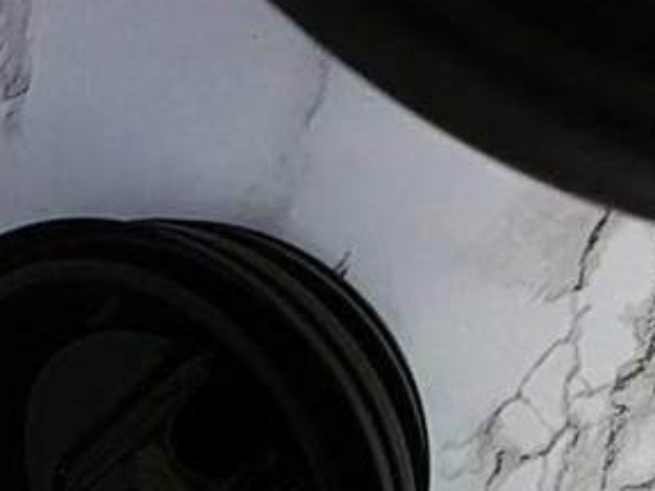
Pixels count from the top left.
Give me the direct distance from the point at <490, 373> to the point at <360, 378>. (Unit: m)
0.057 m
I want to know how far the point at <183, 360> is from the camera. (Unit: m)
0.114 m
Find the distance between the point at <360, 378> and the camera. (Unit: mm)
100 mm
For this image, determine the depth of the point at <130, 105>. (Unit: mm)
157 mm
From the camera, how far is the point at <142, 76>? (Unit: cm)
15.6 cm
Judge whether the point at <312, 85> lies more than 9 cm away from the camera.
yes
